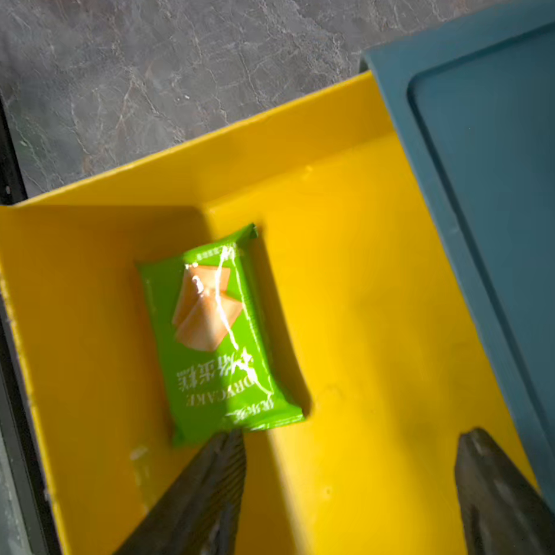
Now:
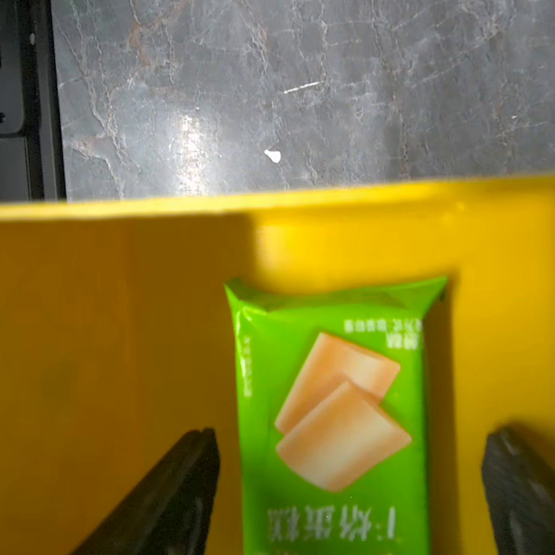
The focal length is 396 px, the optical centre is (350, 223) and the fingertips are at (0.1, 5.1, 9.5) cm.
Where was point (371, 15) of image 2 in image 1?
[254, 95]
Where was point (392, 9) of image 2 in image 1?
[268, 87]
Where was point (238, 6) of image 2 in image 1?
[159, 119]
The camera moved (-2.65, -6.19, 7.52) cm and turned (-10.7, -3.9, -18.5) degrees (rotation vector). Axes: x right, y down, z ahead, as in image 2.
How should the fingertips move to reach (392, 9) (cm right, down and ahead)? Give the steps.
Match in image 1: (268, 87)
Lens distortion: small, but non-square pixels can throw off triangulation
Estimated depth ~ 24.5 cm
Right of the camera ~ 2.6 cm
Down from the camera ~ -12.3 cm
From the fingertips = (right, down, depth) - fingertips = (2.6, -12.3, 24.5) - (0.1, 5.1, 9.5) = (2.5, -17.4, 15.0) cm
Between the fingers? no
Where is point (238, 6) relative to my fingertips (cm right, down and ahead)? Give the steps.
Match in image 1: (159, 119)
Lens distortion: small, but non-square pixels can throw off triangulation
Estimated depth ~ 24.8 cm
Right of the camera ~ -7.0 cm
Down from the camera ~ -12.7 cm
From the fingertips = (right, down, depth) - fingertips = (-7.0, -12.7, 24.8) - (0.1, 5.1, 9.5) = (-7.1, -17.8, 15.3) cm
Between the fingers? no
